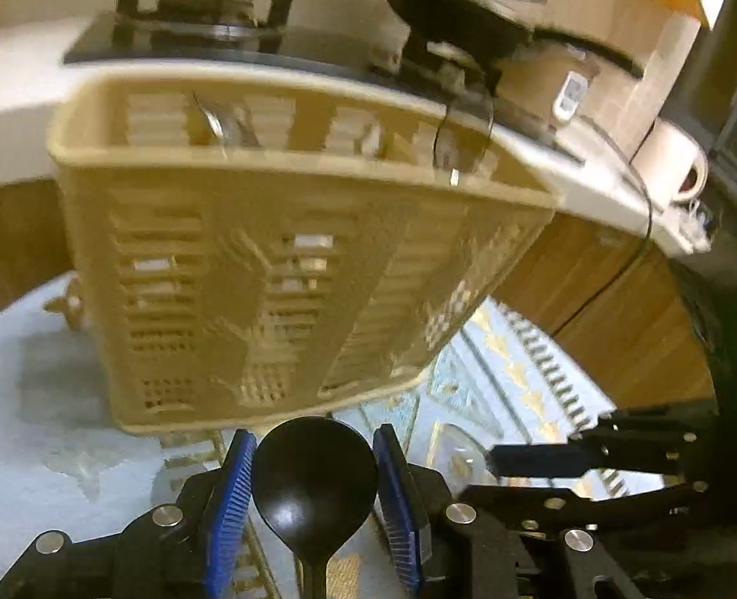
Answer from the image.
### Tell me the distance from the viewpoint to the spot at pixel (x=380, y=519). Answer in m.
0.179m

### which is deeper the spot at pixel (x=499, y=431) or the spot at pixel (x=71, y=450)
The spot at pixel (x=499, y=431)

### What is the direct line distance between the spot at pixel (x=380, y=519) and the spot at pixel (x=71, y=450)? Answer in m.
0.157m

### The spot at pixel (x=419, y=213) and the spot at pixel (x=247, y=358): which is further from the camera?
The spot at pixel (x=247, y=358)

